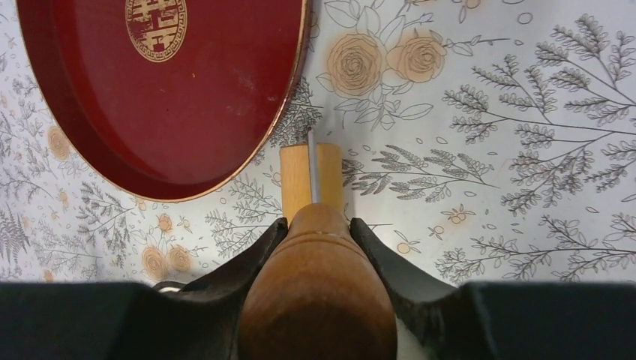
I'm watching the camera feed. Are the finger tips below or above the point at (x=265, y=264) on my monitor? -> above
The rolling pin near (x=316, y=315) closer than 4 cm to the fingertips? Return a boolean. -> false
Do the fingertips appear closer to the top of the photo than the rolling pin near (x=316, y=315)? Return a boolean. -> true
